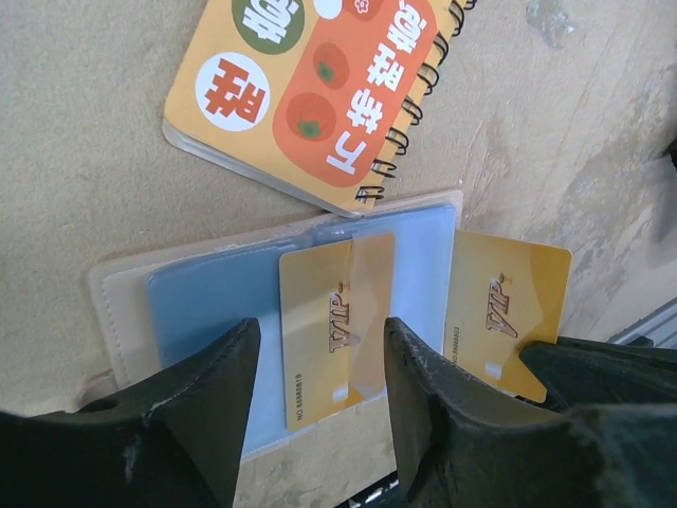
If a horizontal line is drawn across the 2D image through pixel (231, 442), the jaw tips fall above it.
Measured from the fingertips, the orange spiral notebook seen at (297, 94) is 0.079 m away.
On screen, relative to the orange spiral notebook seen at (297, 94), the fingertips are lower.
